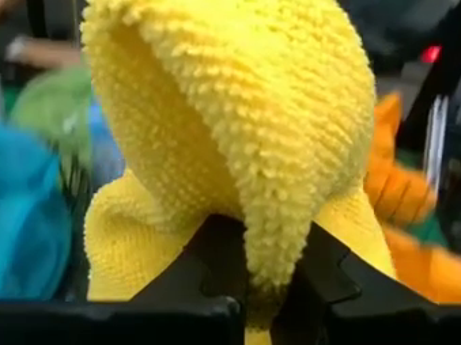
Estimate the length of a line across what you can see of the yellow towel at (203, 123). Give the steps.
True size ≈ 5.8 cm
Edge pixels: (112, 129), (371, 114)
Size in the image = sqrt((371 - 112)^2 + (129 - 114)^2) = 259 px
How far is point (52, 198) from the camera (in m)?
0.458
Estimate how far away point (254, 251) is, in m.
0.076
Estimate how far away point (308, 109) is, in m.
0.084
